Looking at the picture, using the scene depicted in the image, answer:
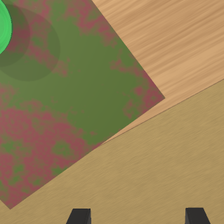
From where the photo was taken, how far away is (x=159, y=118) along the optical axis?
131.8cm

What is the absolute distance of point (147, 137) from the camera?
4.437 ft

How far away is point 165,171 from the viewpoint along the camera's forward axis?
1396 mm

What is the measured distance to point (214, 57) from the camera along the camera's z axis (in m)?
0.384

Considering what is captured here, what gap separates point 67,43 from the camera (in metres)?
0.399

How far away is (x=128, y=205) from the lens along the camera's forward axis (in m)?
1.471

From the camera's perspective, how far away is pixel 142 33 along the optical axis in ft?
1.261

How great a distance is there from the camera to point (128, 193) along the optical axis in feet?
4.761
